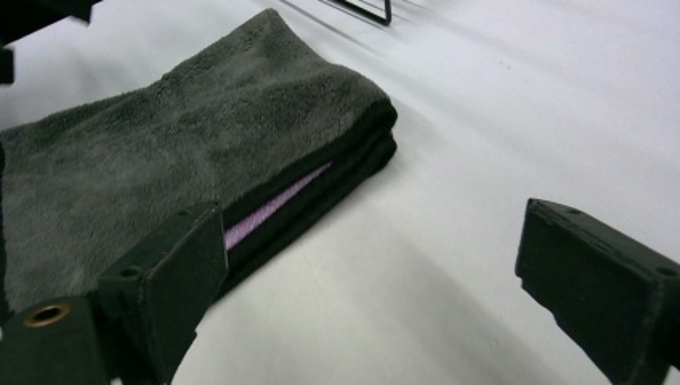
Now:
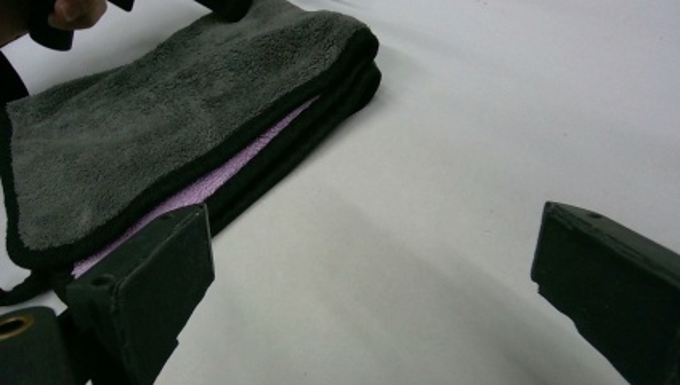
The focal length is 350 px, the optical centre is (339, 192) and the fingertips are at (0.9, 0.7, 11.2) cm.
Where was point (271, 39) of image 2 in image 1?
[284, 94]
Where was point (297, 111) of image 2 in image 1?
[307, 179]
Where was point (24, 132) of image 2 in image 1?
[18, 165]
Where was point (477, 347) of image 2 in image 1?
out of view
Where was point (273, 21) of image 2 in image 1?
[287, 68]
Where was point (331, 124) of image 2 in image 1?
[341, 194]
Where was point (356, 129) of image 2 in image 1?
[366, 200]
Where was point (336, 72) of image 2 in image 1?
[350, 140]
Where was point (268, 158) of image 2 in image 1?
[273, 227]
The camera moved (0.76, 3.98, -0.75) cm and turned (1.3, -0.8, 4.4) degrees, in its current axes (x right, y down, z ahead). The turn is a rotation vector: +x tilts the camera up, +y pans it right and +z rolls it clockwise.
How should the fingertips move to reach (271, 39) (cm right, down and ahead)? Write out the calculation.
Match in image 1: (284, 94)
Lens distortion: small
Corrected for the turn = (284, 94) rotated by (-1.3, 0.8, -4.4) degrees = (282, 107)
Shift in y = 107 − 39 = 68 px
Pixels from centre = 107 − 192 = -85 px
Depth = (focal length × move down − pixels from centre × move ahead) / shift = (350 × 3.98 − (-85) × (-0.75)) / 68 = (1393 − 63.75) / 68 = 1329.25 / 68 = 19.5 cm
Right of the camera = (x − centre x) × depth / focal length = (271 − 339) × 19.5 / 350 = -3.8 cm
Down from the camera = (y − centre y) × depth / focal length = (39 − 192) × 19.5 / 350 = -8.5 cm
Offset = (right, down, depth) − fingertips = (-3.8, -8.5, 19.5) − (0.9, 0.7, 11.2) = (-4.7, -9.2, 8.3) cm
Would the fingertips close on that exact spot? no
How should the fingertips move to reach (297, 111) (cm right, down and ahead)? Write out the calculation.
Match in image 1: (307, 179)
Lens distortion: small
Corrected for the turn = (307, 179) rotated by (-1.3, 0.8, -4.4) degrees = (311, 189)
Shift in y = 189 − 111 = 78 px
Pixels from centre = 189 − 192 = -3 px
Depth = (focal length × move down − pixels from centre × move ahead) / shift = (350 × 3.98 − (-3) × (-0.75)) / 78 = (1393 − 2.25) / 78 = 1390.75 / 78 = 17.8 cm
Right of the camera = (x − centre x) × depth / focal length = (297 − 339) × 17.8 / 350 = -2.1 cm
Down from the camera = (y − centre y) × depth / focal length = (111 − 192) × 17.8 / 350 = -4.1 cm
Offset = (right, down, depth) − fingertips = (-2.1, -4.1, 17.8) − (0.9, 0.7, 11.2) = (-3.0, -4.8, 6.6) cm
Would the fingertips close on that exact spot? no
